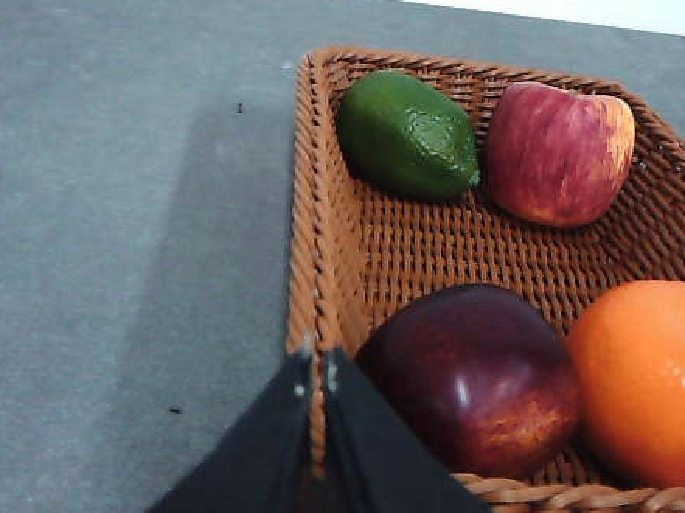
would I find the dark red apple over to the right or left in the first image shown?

right

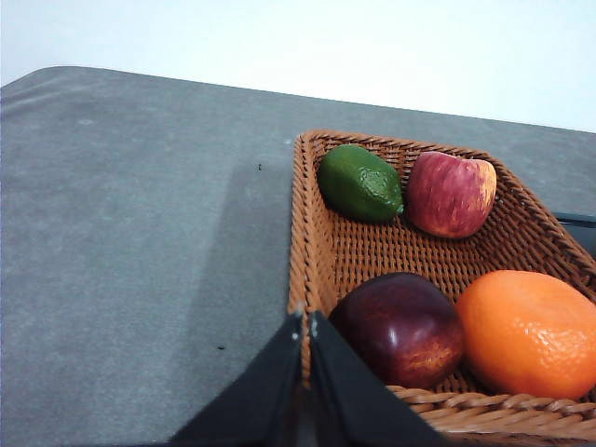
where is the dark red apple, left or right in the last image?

right

